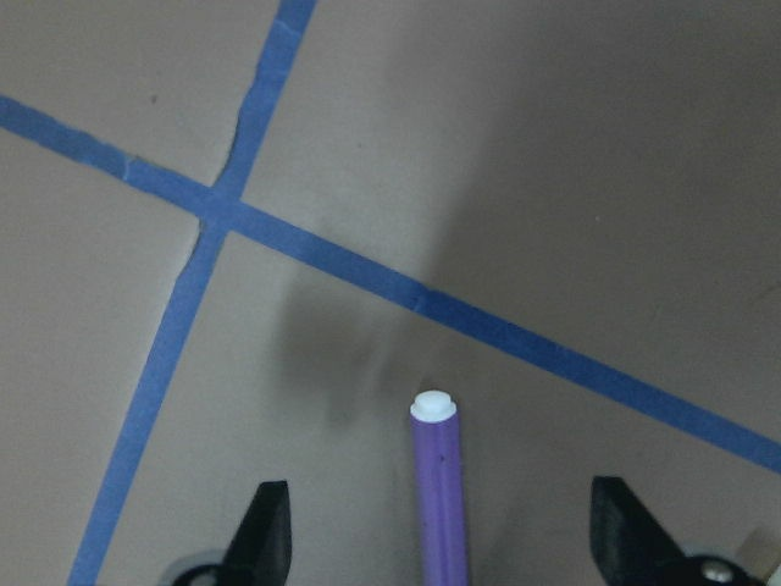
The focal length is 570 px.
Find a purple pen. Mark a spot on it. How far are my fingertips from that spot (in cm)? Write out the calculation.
Where the fingertips would meet: pixel (437, 498), depth ≈ 16.0 cm
Purple pen: pixel (435, 418), depth ≈ 18.1 cm
Forward = object depth - fingertip depth = 18.1 - 16.0 = 2.1 cm
Right of the fingertips ≈ 0.1 cm
Down from the fingertips ≈ -1.8 cm
Total distance = √(forward² + right² + down²) = √(2.1² + 0.1² + (-1.8)²) = 2.8 cm
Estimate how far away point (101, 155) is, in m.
0.178
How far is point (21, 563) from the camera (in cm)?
21.3
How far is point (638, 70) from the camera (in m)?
0.167
